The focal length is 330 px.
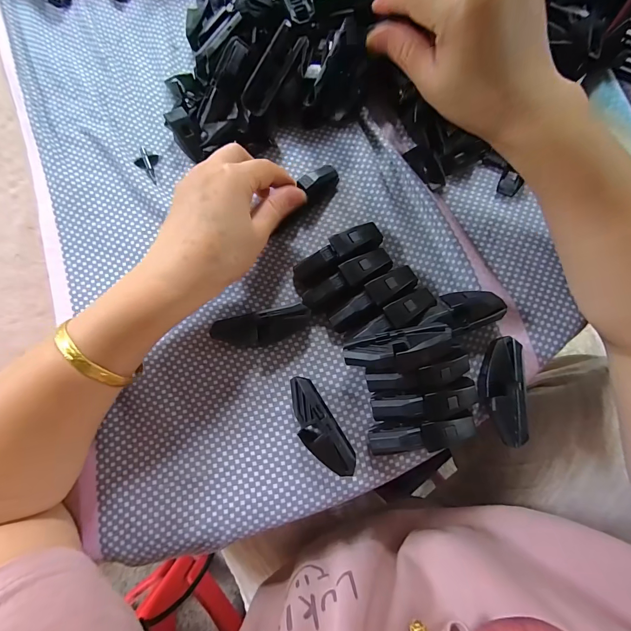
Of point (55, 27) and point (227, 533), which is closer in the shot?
point (227, 533)

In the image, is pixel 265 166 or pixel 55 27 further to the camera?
pixel 55 27

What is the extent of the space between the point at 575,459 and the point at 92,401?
38.5 cm

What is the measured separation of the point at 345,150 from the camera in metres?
0.282

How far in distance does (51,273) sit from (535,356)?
381mm

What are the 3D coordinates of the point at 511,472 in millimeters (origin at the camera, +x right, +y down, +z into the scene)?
(206, 164, 345)

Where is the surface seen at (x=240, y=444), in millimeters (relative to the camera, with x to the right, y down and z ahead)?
(-53, 93, 236)

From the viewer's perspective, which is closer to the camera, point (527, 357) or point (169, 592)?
point (527, 357)

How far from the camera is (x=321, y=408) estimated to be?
0.221m

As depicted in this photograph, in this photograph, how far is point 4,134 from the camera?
11.56 inches

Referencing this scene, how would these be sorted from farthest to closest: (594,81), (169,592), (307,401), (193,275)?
(169,592) > (594,81) > (307,401) > (193,275)

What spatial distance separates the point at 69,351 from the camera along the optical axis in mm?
183

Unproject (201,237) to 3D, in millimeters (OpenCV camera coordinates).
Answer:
(-66, -45, 192)

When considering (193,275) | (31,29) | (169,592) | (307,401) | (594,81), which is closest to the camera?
(193,275)

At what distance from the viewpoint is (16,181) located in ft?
0.941

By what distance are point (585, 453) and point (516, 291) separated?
0.160m

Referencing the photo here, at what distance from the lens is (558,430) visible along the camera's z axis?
30.6 cm

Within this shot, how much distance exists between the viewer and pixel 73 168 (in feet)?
0.933

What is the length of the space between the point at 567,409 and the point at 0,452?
426 millimetres

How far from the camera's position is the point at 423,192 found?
26.2cm

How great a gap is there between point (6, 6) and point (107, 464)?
0.448m

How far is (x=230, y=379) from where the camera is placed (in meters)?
0.245

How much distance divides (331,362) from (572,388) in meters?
0.240
